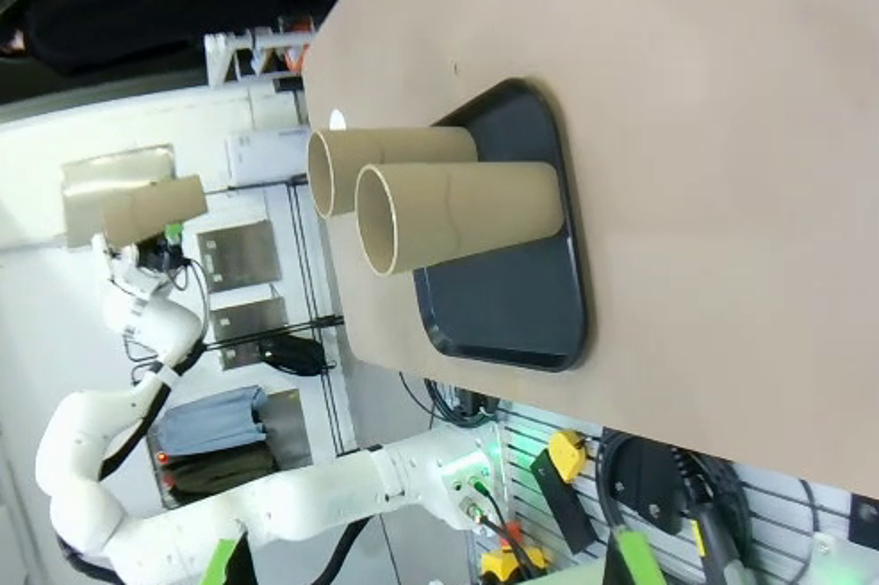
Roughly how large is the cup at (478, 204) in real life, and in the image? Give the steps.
Actual span ≈ 16.6 cm
Edge pixels: (359, 223), (558, 192)
Span in the image = √((558 − 359)² + (223 − 192)²) = 201 px
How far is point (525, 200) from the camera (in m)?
0.498
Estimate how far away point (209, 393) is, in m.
4.241
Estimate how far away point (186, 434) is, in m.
3.975
